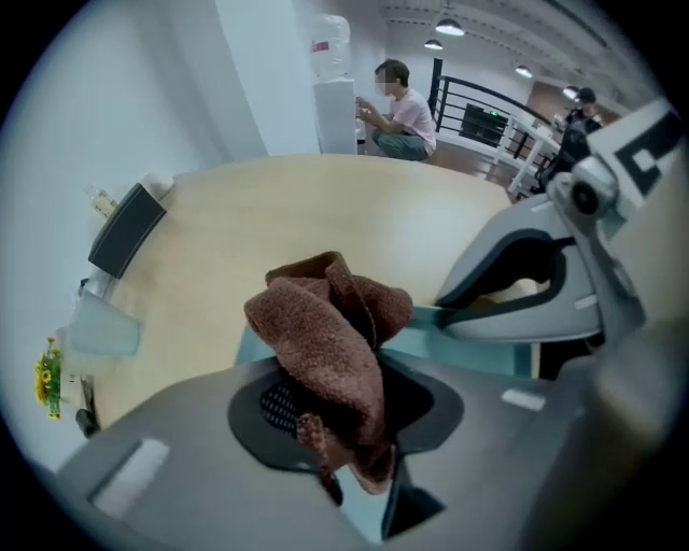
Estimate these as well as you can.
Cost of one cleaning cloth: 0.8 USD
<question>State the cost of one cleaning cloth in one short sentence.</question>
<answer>One cleaning cloth costs 0.8 USD.</answer>
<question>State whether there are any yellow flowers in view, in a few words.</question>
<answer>Yes, on the left.</answer>
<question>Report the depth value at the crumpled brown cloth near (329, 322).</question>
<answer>Maybe 3.3 inches.</answer>
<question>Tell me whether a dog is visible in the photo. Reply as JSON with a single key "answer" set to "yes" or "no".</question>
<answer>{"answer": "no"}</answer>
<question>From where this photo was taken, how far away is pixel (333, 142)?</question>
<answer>I'd say 46.0 inches.</answer>
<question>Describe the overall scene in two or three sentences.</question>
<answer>A fisheye view shows grey gripper parts in the foreground with a crumpled brown cloth between the jaws, above a light wooden table. Various items sit along the left side of the table, including a dark box-like object and yellow flowers. In the background, a person in a light pink top crouches by a white water dispenser, and another person in dark clothing is near a white table on the right.</answer>
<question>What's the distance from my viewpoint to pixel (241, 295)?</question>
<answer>Looks like 5.7 inches.</answer>
